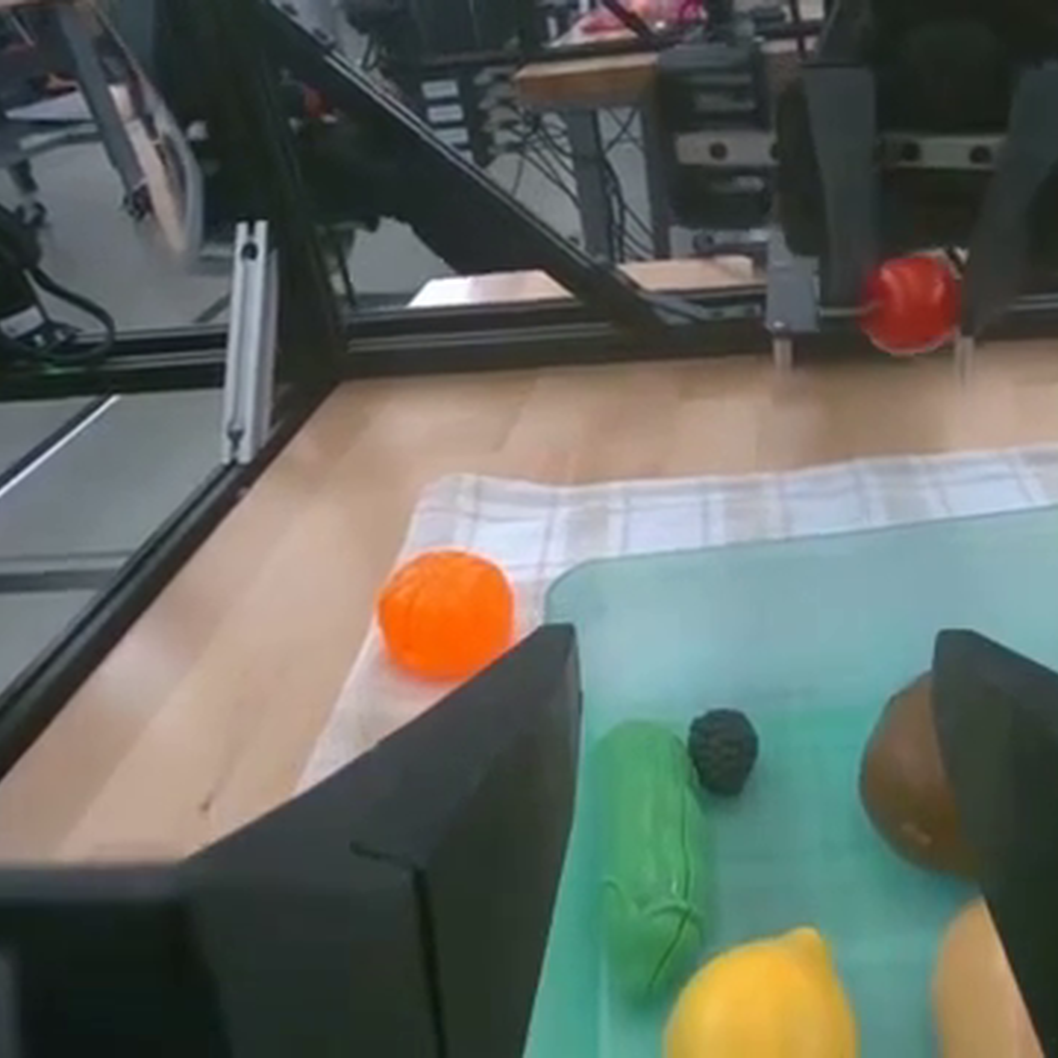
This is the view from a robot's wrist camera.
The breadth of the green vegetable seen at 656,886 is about 0.028 m.
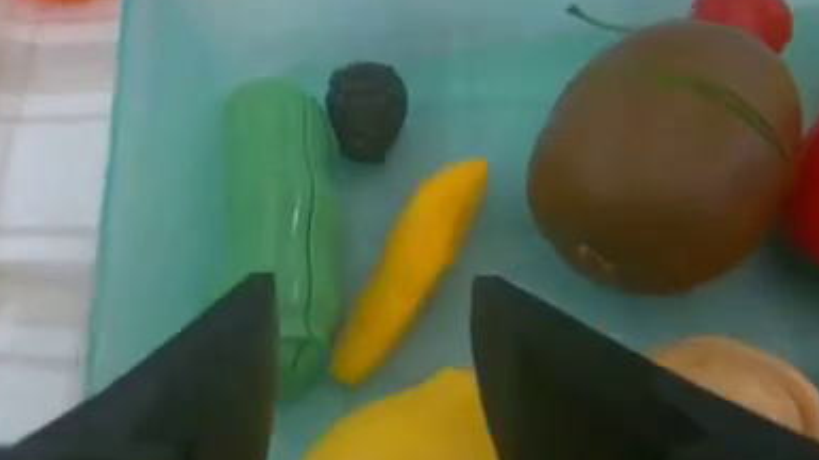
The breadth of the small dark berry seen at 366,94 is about 0.021 m.
